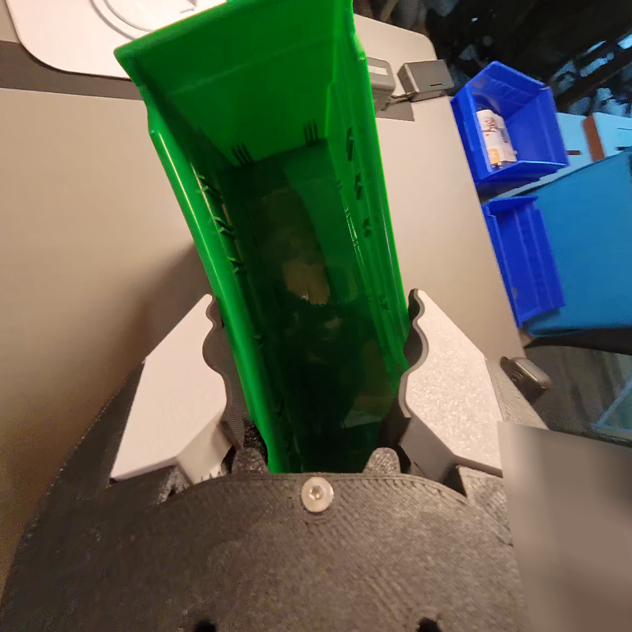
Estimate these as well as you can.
At what distance from the camera does the long green bin at (246, 102) appear? A rough figure will do.

16 cm

At what distance from the camera does point (479, 48) appear? A rough figure will do.

184 cm

At what distance from the camera does point (221, 1) appear? A rough figure will do.

35 cm

At what distance from the camera does the table at (68, 205) appear? A rough figure will do.

26 cm

At what distance from the camera does point (413, 381) appear? A rough figure will do.

8 cm

At what distance from the camera does point (420, 266) appear? A rough figure will do.

46 cm

